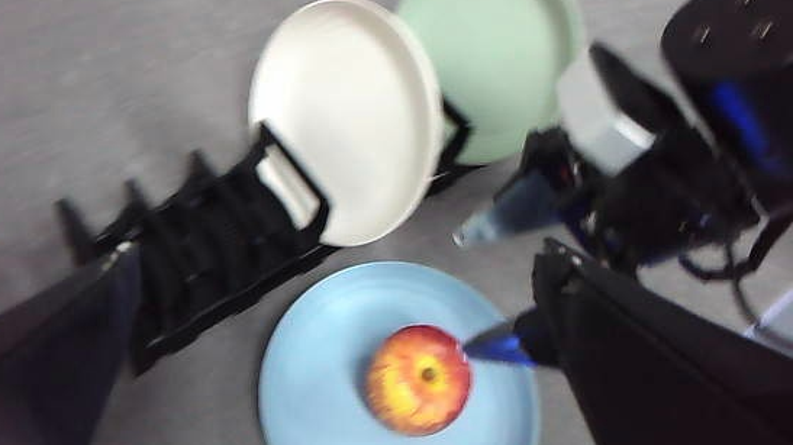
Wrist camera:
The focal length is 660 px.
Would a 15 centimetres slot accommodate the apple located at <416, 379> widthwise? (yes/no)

yes

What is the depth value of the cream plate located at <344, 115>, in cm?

about 57 centimetres

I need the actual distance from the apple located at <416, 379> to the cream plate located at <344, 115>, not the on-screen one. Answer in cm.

about 22 centimetres

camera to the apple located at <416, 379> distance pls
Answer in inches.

about 18 inches

